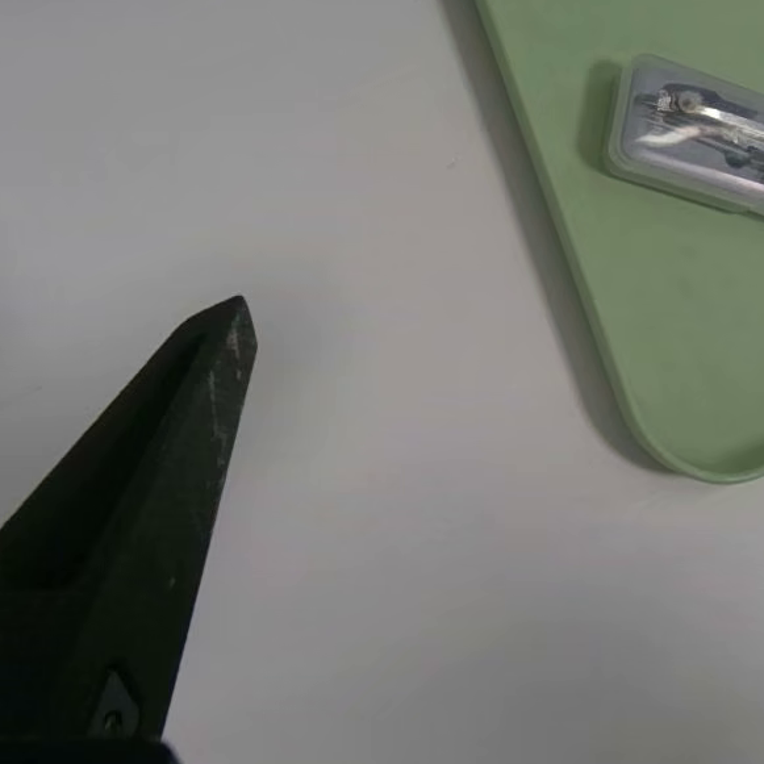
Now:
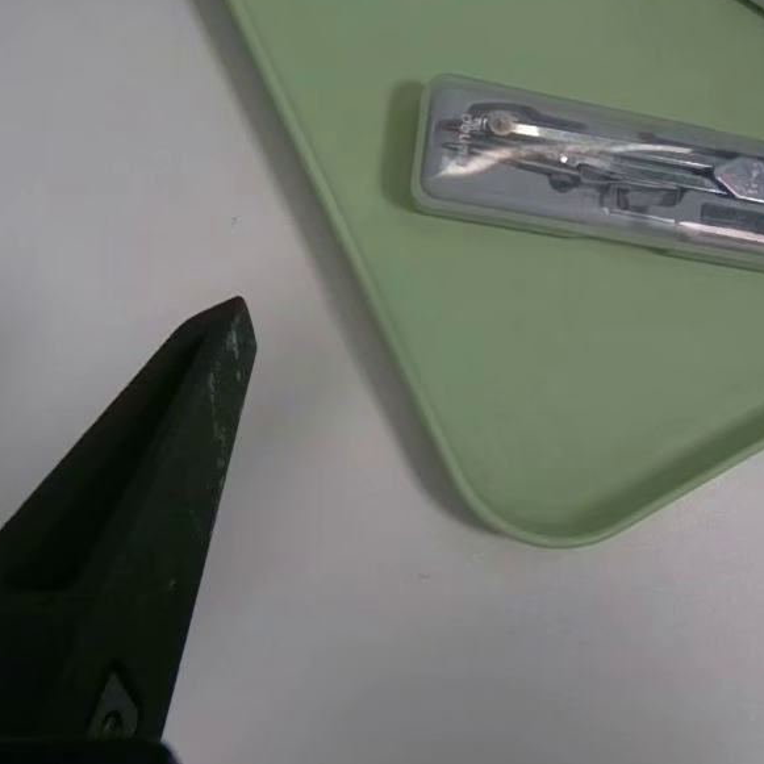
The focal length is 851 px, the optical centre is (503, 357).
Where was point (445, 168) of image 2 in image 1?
[641, 136]
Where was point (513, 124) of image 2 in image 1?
[699, 105]
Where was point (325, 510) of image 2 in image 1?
[509, 430]
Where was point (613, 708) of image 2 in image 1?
[743, 641]
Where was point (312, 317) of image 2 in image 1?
[510, 258]
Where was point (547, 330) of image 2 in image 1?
[708, 292]
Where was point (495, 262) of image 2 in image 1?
[668, 227]
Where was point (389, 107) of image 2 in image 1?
[588, 82]
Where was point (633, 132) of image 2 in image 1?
out of view
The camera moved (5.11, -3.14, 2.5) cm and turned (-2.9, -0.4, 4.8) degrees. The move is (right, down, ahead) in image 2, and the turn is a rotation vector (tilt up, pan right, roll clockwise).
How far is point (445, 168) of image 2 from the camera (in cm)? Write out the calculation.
Match in image 1: (641, 136)
Lens distortion: small
Corrected for the turn = (641, 136) rotated by (2.9, 0.4, -4.8) degrees = (628, 78)
Parallax in x = 628 - 445 = 183 px
Pixels from centre = 628 - 503 = 125 px
Depth = (focal length × move right - pixels from centre × move ahead) / parallax = (851 × 5.11 - 125 × 2.5) / 183 = (4348.61 - 312.5) / 183 = 4036.11 / 183 = 22.1 cm
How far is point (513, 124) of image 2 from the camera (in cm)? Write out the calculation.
Match in image 1: (699, 105)
Lens distortion: small
Corrected for the turn = (699, 105) rotated by (2.9, 0.4, -4.8) degrees = (685, 41)
Parallax in x = 685 - 513 = 172 px
Pixels from centre = 685 - 503 = 182 px
Depth = (focal length × move right - pixels from centre × move ahead) / parallax = (851 × 5.11 - 182 × 2.5) / 172 = (4348.61 - 455) / 172 = 3893.61 / 172 = 22.6 cm
